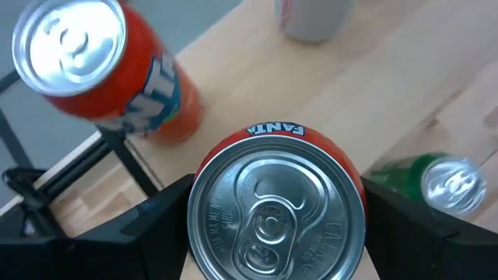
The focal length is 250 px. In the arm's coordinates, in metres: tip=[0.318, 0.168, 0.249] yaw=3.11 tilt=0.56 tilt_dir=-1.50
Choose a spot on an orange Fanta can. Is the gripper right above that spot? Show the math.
Orange Fanta can: pixel (276, 210)
Where the gripper would land: (274, 186)
Offset right in the image ~ 0.000 m
Offset up in the image ~ -0.008 m
Image right, in the arm's axes = (cos(yaw), sin(yaw)) = (cos(3.11), sin(3.11)) = (-1.000, 0.032)
Image up, in the arm's axes = (-sin(yaw), cos(yaw)) = (-0.032, -1.000)
Move = offset right * image right + offset up * image up = 0.000 * (-1.000, 0.032) + (-0.008) * (-0.032, -1.000) = (0.000, 0.008) m
New position = tip + move = (0.318, 0.168) + (0.000, 0.008) = (0.318, 0.176) m
Length of the move = sqrt(0.000**2 + 0.008**2) = 0.008 m
Lined up (within 0.02 m)? 0.008 < 0.02, so yes
